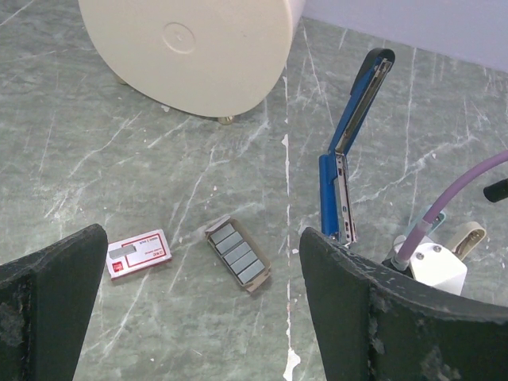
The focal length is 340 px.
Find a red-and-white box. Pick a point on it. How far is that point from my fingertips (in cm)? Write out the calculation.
Where the fingertips would meet: at (201, 233), depth ≈ 14.9 cm
Red-and-white box: at (140, 252), depth ≈ 37.4 cm
Ahead = object depth - fingertip depth = 37.4 - 14.9 = 22.5 cm
Right of the fingertips ≈ -7.6 cm
Down from the fingertips ≈ 4.7 cm
Straight-line distance = sqrt(ahead^2 + right^2 + down^2) = sqrt(22.5^2 + (-7.6)^2 + 4.7^2) = 24.2 cm
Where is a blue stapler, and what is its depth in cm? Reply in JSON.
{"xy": [379, 61], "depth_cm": 40.7}
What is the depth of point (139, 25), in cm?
35.7
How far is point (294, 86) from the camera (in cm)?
55.2
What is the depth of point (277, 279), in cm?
41.3
